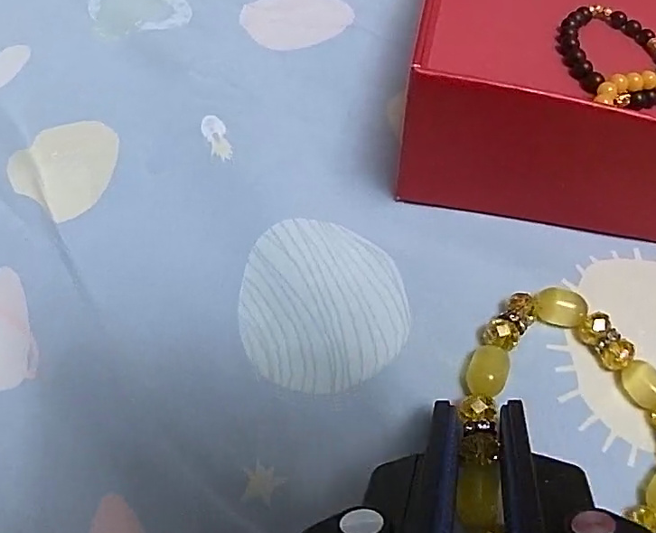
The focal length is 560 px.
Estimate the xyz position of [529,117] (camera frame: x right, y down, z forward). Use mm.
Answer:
(47, -36, 122)

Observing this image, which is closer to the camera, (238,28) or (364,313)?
(364,313)

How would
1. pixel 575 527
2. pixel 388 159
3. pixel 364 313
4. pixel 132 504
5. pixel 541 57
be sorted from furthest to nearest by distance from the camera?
pixel 541 57, pixel 388 159, pixel 364 313, pixel 132 504, pixel 575 527

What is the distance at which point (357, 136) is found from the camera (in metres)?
0.17

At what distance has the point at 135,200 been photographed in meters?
0.16

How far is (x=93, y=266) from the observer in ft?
0.50

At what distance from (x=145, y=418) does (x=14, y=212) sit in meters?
0.09

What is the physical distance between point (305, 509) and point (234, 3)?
0.20 m

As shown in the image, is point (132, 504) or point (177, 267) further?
point (177, 267)

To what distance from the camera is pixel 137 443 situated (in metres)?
0.12

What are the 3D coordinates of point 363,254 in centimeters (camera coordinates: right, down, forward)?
(1.0, -0.3, 15.1)

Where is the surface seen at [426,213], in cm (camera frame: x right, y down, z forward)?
(2.8, -1.5, 15.8)

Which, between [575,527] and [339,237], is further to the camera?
[339,237]

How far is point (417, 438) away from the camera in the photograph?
124mm

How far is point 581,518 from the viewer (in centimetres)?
7.2

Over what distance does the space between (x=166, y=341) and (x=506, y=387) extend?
0.09m

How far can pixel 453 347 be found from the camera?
0.447 feet

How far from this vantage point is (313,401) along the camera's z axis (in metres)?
0.13

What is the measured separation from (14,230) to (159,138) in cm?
5.7

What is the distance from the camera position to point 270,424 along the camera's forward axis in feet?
0.42

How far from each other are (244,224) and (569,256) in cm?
9.4

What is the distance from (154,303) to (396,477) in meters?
0.08

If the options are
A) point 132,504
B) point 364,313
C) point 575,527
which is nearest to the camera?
point 575,527
